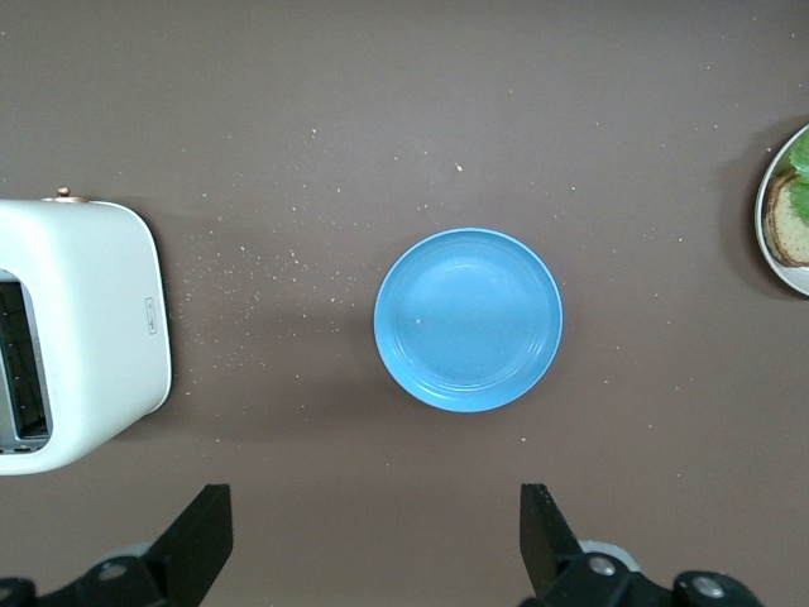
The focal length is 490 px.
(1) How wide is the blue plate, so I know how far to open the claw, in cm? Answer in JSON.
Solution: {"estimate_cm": 19.9}
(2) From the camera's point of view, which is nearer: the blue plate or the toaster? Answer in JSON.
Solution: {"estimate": "toaster"}
